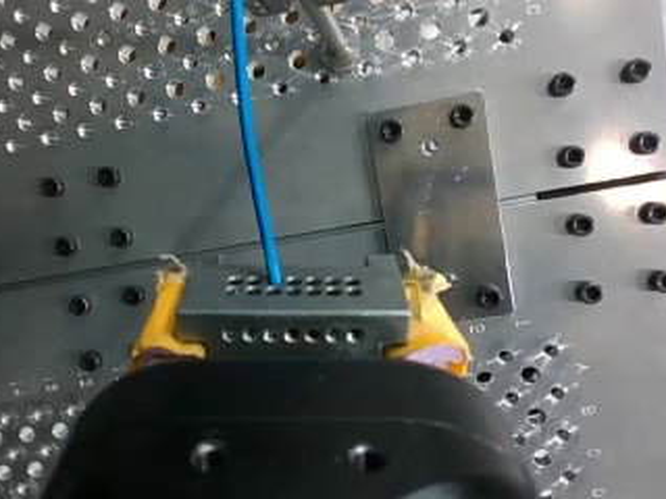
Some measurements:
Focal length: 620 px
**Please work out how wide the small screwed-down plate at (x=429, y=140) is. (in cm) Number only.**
5.2

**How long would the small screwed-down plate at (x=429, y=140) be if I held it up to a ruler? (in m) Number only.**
0.102

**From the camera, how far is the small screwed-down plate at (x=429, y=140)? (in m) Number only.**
0.295

